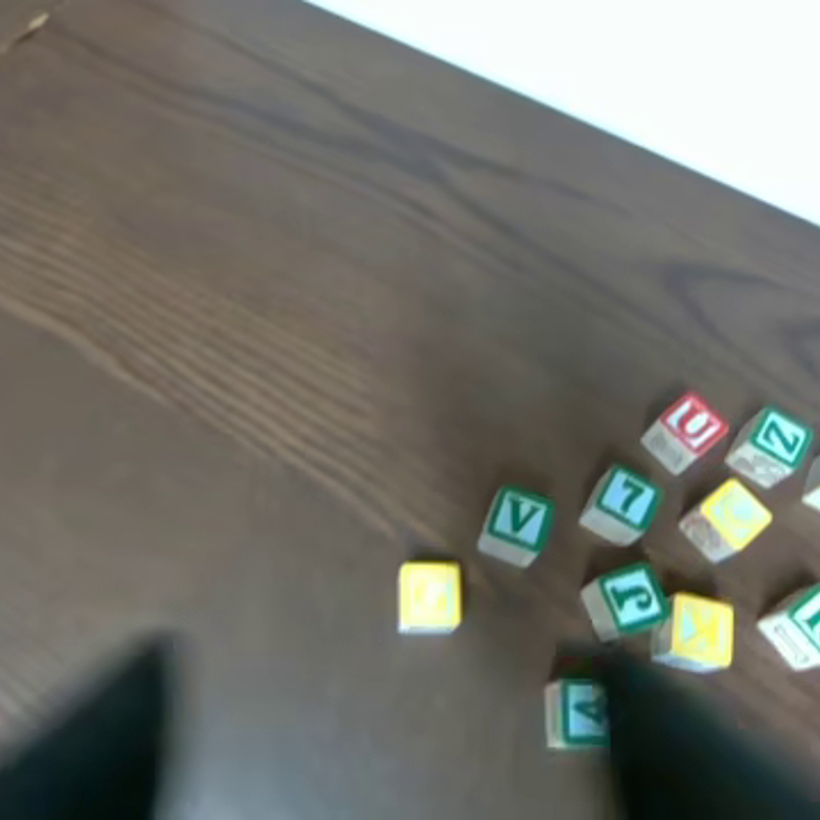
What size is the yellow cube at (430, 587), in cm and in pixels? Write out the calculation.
Physical size ~ 3.5 cm
Edge pixels: (430, 561), (430, 632)
Size in the image = 632 - 561 = 71 px
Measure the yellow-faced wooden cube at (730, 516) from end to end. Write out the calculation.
Physical size ~ 4.0 cm
Edge pixels: (698, 546), (753, 495)
Size in the image = sqrt((753 - 698)**2 + (546 - 495)**2) = 75 px
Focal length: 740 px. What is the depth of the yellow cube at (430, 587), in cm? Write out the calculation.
Distance = focal length * physical size / size in the image = 740 * 3.5 / 71 = 36.5 cm
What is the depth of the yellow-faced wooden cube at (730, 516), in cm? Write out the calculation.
Distance = focal length * physical size / size in the image = 740 * 4.0 / 75 = 39.5 cm
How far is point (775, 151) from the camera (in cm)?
50.0
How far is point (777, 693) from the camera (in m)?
0.387
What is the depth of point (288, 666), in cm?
38.5
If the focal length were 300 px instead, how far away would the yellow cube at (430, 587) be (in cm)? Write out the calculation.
Distance = focal length * physical size / size in the image = 300 * 3.5 / 71 = 14.8 cm
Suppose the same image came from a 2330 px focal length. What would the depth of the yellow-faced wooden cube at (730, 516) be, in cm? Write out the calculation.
Distance = focal length * physical size / size in the image = 2330 * 4.0 / 75 = 124.3 cm
